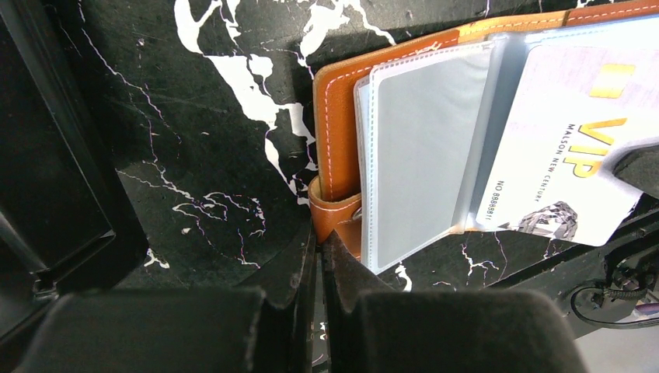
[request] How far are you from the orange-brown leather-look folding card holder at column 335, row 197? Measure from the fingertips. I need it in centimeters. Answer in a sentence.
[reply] The orange-brown leather-look folding card holder at column 335, row 197 lies roughly 3.0 cm from the fingertips.
